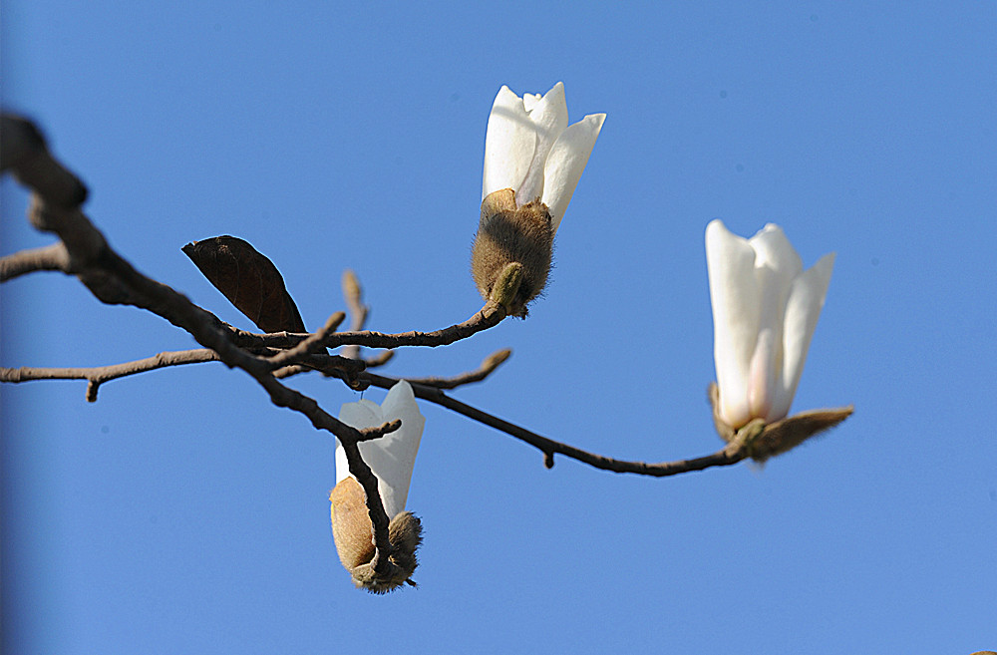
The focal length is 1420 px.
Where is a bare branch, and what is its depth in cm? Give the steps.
Pixel: (566, 450)
Edges: (363, 378), (749, 456)
Apparent size = sqrt((749 - 363)^2 + (456 - 378)^2) = 394 px
Physical size: about 11.4 cm
Depth = focal length * physical size / apparent size = 1420 * 11.4 / 394 = 41.1 cm
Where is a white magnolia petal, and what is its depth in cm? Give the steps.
Pixel: (732, 317)
Edges: (718, 219), (738, 427)
Apparent size = sqrt((738 - 718)^2 + (427 - 219)^2) = 209 px
Physical size: about 5.5 cm
Depth = focal length * physical size / apparent size = 1420 * 5.5 / 209 = 37.4 cm
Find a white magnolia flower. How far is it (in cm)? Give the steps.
Pixel: (760, 320)
Edges: (758, 418), (768, 224)
Apparent size = sqrt((768 - 758)^2 + (418 - 224)^2) = 194 px
Physical size: about 5.2 cm
Depth = focal length * physical size / apparent size = 1420 * 5.2 / 194 = 38.1 cm
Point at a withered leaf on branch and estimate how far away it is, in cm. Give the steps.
Pixel: (247, 282)
Edges: (200, 240), (306, 331)
Apparent size = sqrt((306 - 200)^2 + (331 - 240)^2) = 140 px
Physical size: about 4.3 cm
Depth = focal length * physical size / apparent size = 1420 * 4.3 / 140 = 43.6 cm
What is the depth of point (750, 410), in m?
0.382
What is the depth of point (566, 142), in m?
0.454
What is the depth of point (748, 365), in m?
0.380
